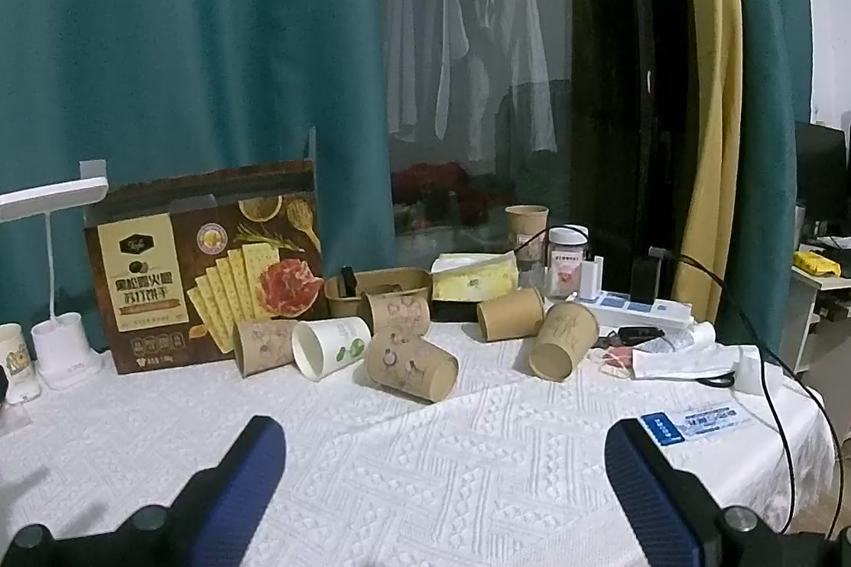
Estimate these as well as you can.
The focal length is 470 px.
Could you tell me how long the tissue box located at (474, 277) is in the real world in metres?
0.126m
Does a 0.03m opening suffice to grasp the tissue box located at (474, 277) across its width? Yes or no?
No
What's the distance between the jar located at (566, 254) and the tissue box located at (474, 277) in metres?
0.176m
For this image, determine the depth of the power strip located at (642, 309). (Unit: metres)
0.654m
